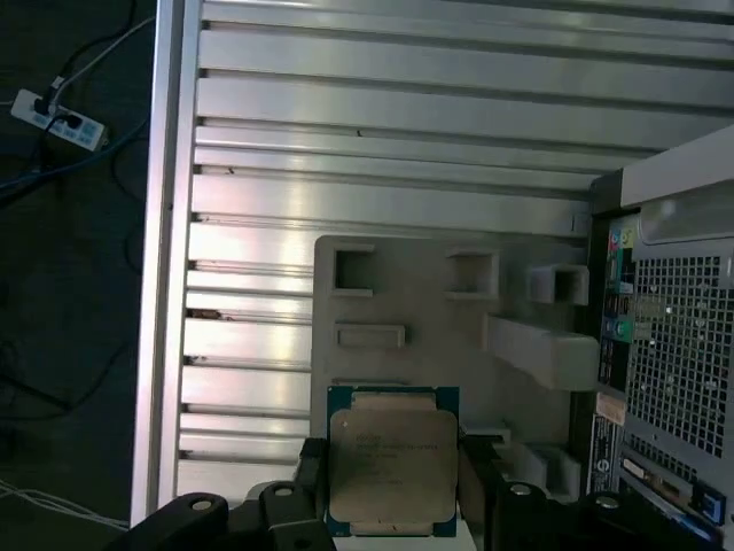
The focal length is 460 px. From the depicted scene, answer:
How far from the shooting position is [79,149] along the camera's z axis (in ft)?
3.800

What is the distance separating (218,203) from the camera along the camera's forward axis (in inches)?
14.74

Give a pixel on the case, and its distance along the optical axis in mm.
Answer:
(678, 343), 281 mm

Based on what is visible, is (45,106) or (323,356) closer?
(323,356)

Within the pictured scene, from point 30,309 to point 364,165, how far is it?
1.192 meters

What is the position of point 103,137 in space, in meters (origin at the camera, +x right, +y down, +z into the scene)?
(-0.672, -0.373, 1.157)

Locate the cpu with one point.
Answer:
(391,457)

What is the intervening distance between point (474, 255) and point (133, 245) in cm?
107.5

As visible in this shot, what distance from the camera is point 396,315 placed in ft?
1.222

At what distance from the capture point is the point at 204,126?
1.225ft

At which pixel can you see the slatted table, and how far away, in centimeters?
(379, 149), 37.7 centimeters

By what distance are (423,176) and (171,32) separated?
0.779ft

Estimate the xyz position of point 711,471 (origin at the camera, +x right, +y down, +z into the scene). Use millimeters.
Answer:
(191, 104, 247)

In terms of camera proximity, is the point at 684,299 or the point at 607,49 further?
the point at 607,49

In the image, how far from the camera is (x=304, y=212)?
1.234ft

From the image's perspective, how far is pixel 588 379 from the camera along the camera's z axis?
23.7 cm

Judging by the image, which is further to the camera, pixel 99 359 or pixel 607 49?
pixel 99 359

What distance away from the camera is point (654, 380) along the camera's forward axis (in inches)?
11.83

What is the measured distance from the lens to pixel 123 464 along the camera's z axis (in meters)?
1.192

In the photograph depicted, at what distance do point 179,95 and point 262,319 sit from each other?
0.198 metres

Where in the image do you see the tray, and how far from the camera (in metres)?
[403, 300], 0.372 metres
